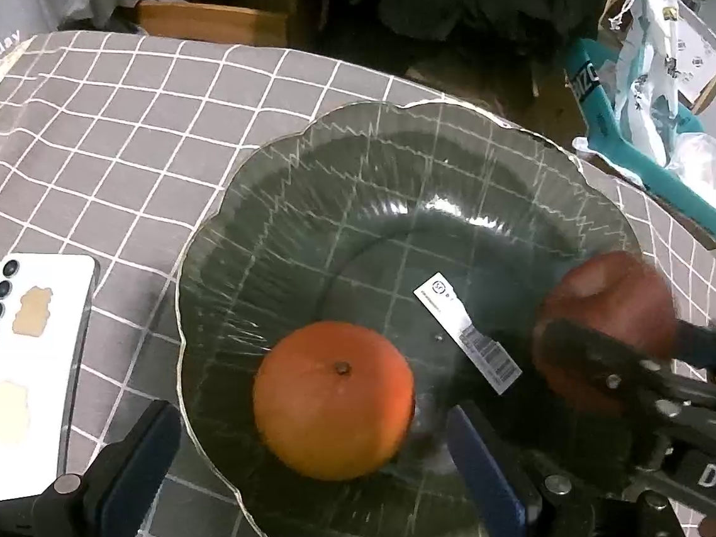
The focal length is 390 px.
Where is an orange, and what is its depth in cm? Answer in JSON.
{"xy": [333, 400], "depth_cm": 12.8}
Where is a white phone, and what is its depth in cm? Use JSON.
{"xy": [25, 372], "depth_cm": 16.1}
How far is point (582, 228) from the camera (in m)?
0.220
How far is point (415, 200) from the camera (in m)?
0.227
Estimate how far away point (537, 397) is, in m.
0.182
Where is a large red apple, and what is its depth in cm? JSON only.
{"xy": [610, 297], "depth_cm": 11.0}
